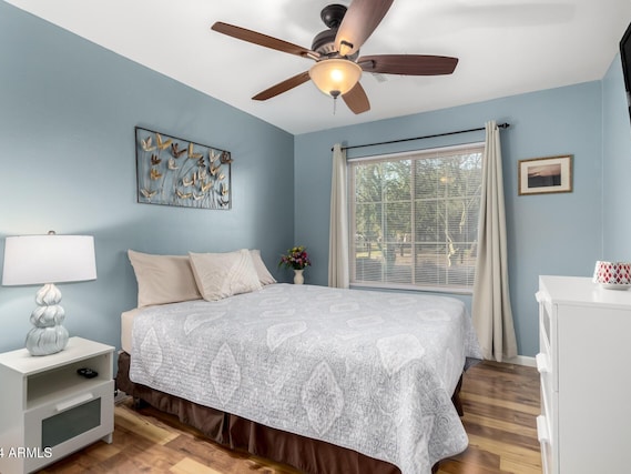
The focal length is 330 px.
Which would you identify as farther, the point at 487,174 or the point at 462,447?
the point at 487,174

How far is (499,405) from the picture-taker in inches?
91.5

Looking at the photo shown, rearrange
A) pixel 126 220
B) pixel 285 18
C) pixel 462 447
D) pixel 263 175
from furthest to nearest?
1. pixel 263 175
2. pixel 126 220
3. pixel 285 18
4. pixel 462 447

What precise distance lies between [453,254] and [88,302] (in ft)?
10.6

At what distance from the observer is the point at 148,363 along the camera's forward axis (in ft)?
7.07

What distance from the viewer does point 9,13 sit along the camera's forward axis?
204cm

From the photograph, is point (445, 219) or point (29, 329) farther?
point (445, 219)

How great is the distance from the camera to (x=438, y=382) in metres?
1.37

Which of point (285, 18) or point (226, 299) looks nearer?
point (285, 18)

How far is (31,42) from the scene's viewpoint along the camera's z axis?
2125mm

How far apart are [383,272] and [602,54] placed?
107 inches

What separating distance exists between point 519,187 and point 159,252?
11.0 feet

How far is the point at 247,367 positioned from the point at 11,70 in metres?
2.22

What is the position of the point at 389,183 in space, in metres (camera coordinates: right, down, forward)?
(0.88, -0.62, 3.87)

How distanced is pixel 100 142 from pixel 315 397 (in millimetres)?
2285

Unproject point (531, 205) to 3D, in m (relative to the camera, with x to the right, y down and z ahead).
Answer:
(2.07, -0.30, 3.11)

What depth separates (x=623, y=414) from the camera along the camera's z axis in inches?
39.3

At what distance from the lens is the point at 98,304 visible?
2.42 meters

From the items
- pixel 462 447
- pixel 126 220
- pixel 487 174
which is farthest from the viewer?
pixel 487 174

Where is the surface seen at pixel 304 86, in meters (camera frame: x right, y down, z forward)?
(-0.10, -1.38, 3.05)

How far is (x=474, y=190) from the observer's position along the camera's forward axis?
3.37 metres

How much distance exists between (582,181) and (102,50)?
4048 millimetres

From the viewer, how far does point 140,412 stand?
234cm
